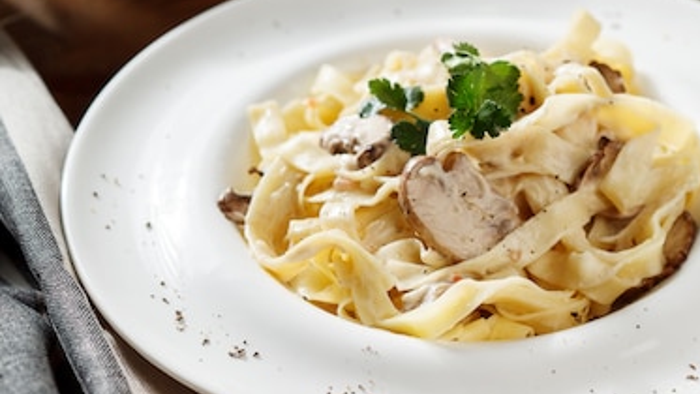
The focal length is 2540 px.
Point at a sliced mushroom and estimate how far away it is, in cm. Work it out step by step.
Position in the image: (455, 207)
Endpoints: (404, 171), (502, 239)
Apparent span = sqrt((502 - 404)^2 + (239 - 171)^2) = 119 px
Real span ≈ 3.5 cm
Distance from the camera = focal length * real span / apparent span = 2540 * 3.5 / 119 = 74.7 cm
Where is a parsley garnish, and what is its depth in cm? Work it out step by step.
Position in the image: (464, 94)
Endpoints: (363, 117), (518, 85)
Apparent span = sqrt((518 - 363)^2 + (117 - 85)^2) = 158 px
Real span ≈ 4.8 cm
Distance from the camera = focal length * real span / apparent span = 2540 * 4.8 / 158 = 77.2 cm
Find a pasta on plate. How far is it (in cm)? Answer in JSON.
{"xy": [475, 194], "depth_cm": 75.4}
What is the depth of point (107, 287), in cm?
72.9
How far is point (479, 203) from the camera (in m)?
0.754
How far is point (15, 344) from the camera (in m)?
0.710
